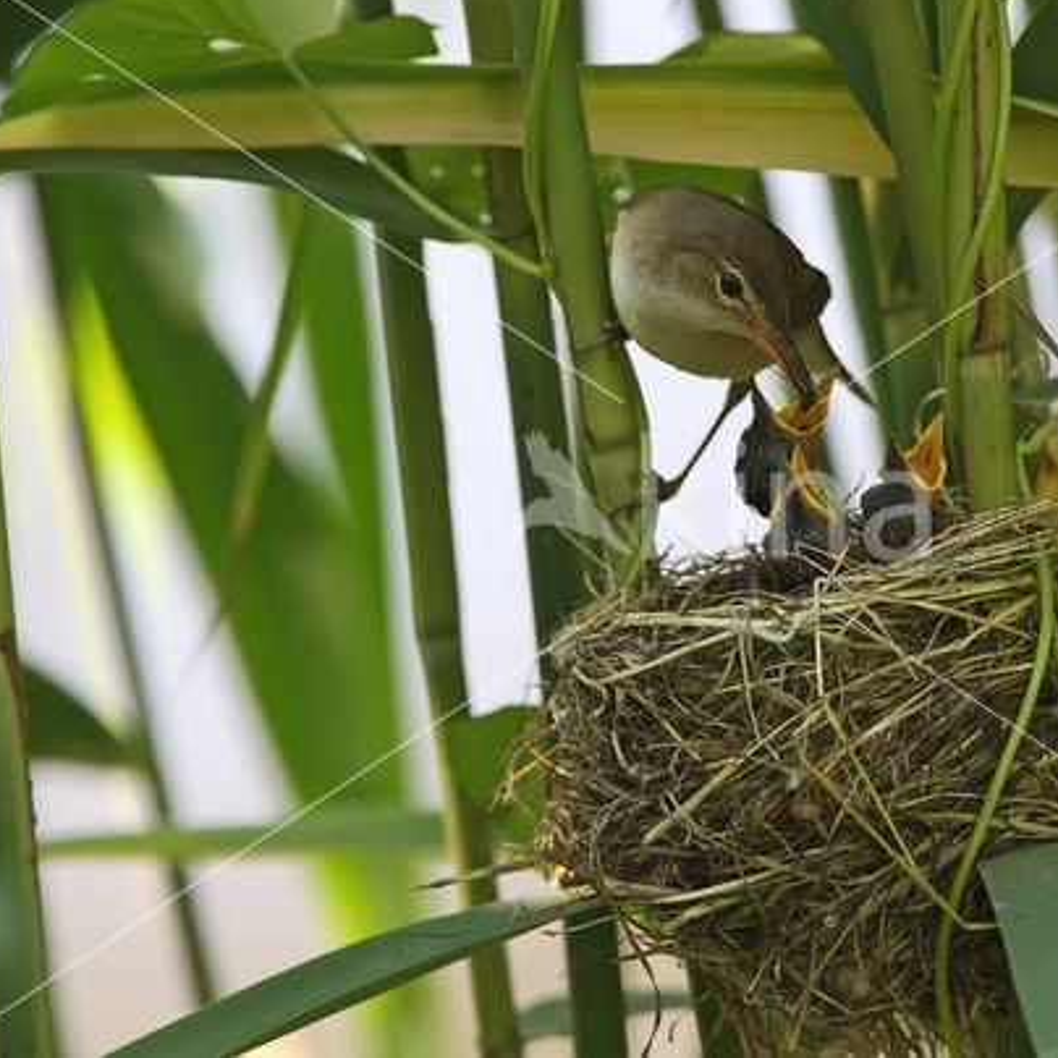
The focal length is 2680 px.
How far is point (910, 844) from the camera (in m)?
0.339
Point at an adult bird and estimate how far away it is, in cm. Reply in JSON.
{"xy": [716, 294], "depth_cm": 42.0}
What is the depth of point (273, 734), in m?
0.570
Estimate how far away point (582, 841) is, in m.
0.354
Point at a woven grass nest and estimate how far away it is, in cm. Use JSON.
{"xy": [834, 771], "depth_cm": 34.1}
